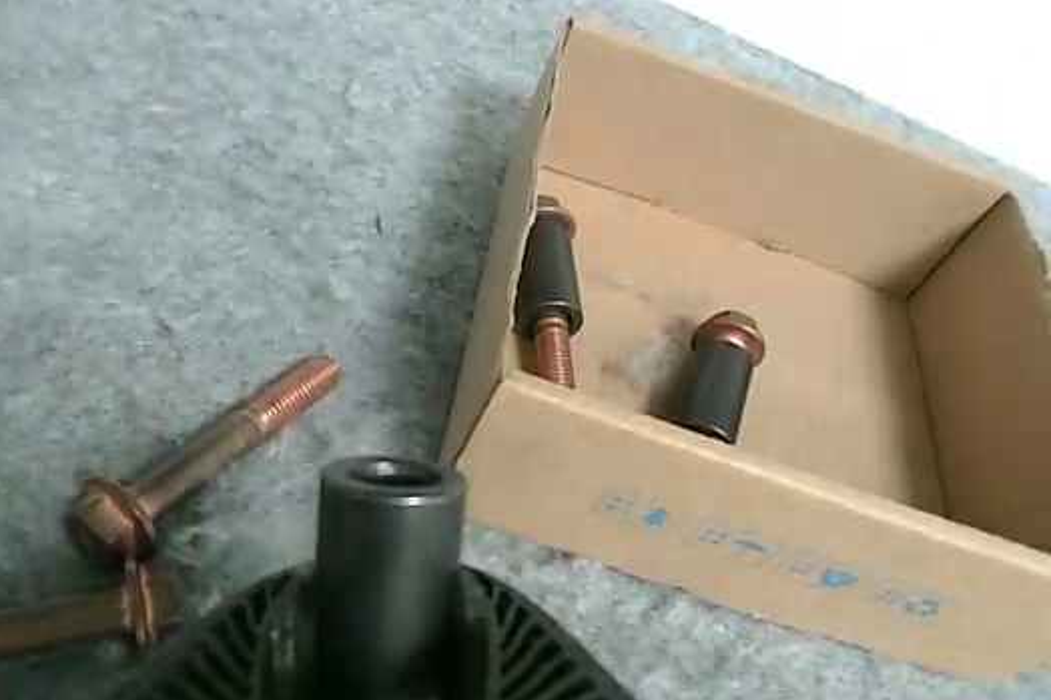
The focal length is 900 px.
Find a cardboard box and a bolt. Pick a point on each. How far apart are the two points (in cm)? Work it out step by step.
Cardboard box: pixel (875, 514), depth ≈ 18.4 cm
Bolt: pixel (113, 516), depth ≈ 17.7 cm
Offset in the image plane ≈ 15.2 cm
Depth offset = 18.4 - 17.7 = 0.7 cm
Straight-line distance = √(offset in the image plane² + depth offset²) = √(15.2² + 0.7²) = 15.2 cm
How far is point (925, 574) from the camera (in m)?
0.196
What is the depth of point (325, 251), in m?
0.254
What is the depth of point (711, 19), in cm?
40.3
